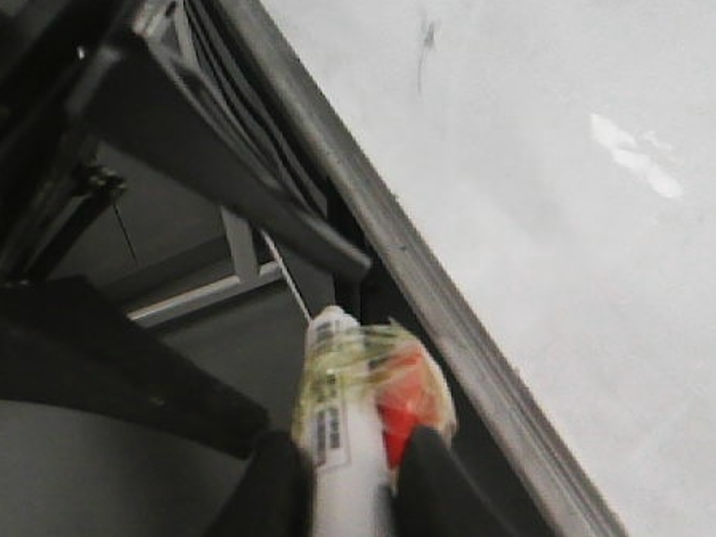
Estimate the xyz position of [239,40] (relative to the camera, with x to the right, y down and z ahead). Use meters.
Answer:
(-0.066, -0.127, 0.439)

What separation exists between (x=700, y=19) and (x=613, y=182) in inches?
2.18

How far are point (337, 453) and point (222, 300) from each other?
1.26 meters

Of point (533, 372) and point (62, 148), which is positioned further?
point (533, 372)

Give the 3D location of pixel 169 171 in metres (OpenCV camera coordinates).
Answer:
(-0.038, -0.020, 0.157)

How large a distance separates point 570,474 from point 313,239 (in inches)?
5.41

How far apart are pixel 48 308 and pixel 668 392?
17.4 cm

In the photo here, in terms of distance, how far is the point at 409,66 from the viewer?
0.34 m

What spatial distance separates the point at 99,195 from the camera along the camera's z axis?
0.20 m

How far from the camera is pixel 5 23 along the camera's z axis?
0.531 feet

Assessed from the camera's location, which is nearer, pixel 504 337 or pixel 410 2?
pixel 504 337

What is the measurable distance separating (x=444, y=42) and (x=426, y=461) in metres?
0.26

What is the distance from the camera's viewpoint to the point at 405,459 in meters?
0.10

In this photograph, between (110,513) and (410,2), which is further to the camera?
(110,513)

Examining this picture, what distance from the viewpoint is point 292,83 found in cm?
39.4

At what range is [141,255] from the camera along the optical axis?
1280mm

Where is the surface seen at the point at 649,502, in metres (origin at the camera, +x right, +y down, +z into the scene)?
(0.086, 0.069, 0.232)

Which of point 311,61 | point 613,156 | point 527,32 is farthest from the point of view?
point 311,61

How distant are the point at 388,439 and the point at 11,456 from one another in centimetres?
123.1

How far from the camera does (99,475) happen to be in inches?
46.34

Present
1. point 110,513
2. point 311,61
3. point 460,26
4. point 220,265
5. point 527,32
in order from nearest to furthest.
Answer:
point 527,32 → point 460,26 → point 311,61 → point 110,513 → point 220,265

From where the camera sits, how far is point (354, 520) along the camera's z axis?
9.6cm

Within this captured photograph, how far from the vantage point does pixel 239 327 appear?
4.391 feet
